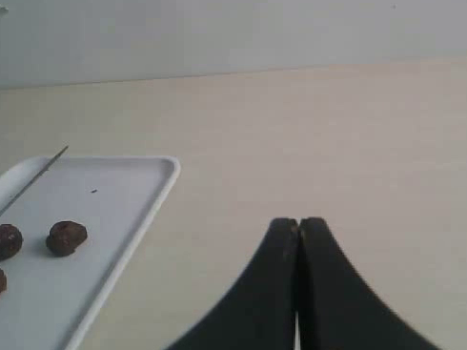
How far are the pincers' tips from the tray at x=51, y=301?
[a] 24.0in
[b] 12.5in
[b] 12.5in
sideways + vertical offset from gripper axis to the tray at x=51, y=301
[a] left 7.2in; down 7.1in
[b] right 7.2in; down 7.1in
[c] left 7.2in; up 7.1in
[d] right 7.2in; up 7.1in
[a] left 7.2in; down 7.1in
